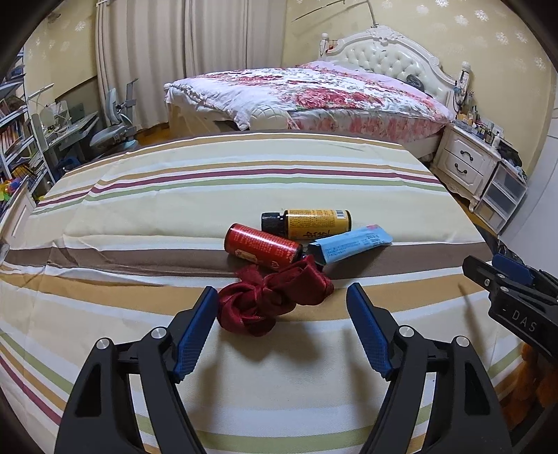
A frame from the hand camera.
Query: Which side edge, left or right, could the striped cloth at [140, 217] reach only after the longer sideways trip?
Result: Right.
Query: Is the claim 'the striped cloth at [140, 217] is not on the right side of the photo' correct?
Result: Yes.
